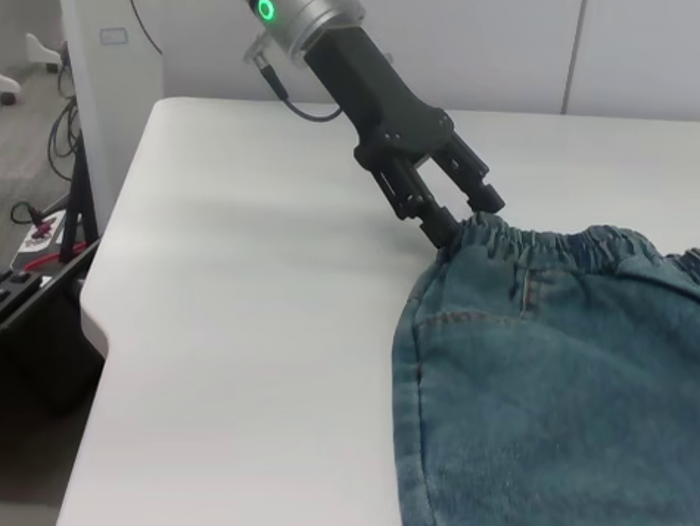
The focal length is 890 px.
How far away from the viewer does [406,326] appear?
0.47m

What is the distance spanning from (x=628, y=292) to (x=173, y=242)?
0.27m

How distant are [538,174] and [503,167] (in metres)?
0.03

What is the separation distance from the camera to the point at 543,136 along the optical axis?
2.544 ft

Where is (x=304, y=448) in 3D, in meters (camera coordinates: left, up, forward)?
(0.019, -0.078, 0.380)

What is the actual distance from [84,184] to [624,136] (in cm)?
94.2

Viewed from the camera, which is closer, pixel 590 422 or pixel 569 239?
pixel 590 422

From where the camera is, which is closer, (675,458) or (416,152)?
(675,458)

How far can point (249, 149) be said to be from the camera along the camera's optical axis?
69.5 cm

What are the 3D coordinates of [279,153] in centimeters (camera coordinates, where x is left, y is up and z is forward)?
(5.5, 8.5, 69.3)

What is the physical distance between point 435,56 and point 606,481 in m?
0.51

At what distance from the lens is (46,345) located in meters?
0.68

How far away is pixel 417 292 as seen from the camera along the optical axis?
0.50 m

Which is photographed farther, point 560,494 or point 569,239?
point 569,239

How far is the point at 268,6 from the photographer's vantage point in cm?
50.6

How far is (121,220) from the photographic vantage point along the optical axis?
1.857ft

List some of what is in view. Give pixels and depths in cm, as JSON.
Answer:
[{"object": "white stand", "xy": [117, 37], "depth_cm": 135.0}, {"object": "waistband", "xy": [568, 251], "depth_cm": 52.6}]

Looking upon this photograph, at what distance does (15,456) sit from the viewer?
2.026 feet
